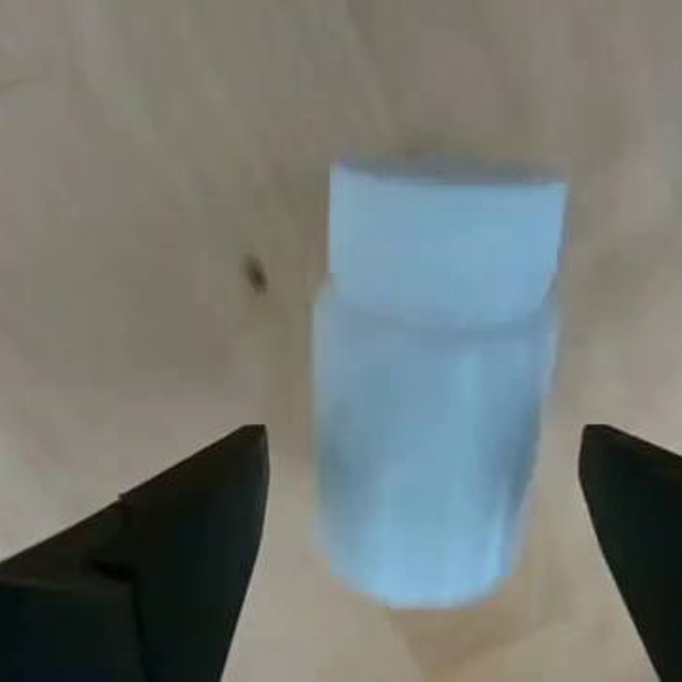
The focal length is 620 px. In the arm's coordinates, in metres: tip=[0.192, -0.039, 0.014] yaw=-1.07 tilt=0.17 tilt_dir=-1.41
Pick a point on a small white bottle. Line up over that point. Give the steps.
Small white bottle: at (436, 400)
Spot straight below the gripper: (422, 448)
Error right in the picture: about 0.000 m
Error up in the picture: about 0.013 m
Picture right, in the arm's axes = (cos(yaw), sin(yaw)) = (cos(-1.07), sin(-1.07)) = (0.480, -0.877)
Picture up, in the arm's axes = (-sin(yaw), cos(yaw)) = (0.877, 0.480)
Move = error right * picture right + error up * picture up = 0.000 * (0.480, -0.877) + 0.013 * (0.877, 0.480) = (0.011, 0.006) m
Goal = tip + move = (0.192, -0.039) + (0.011, 0.006) = (0.203, -0.033) m
Distance to move = sqrt(0.011^2 + 0.006^2) = 0.013 m
Lined up to begin with (within 0.02 m)? 0.013 < 0.02, so yes
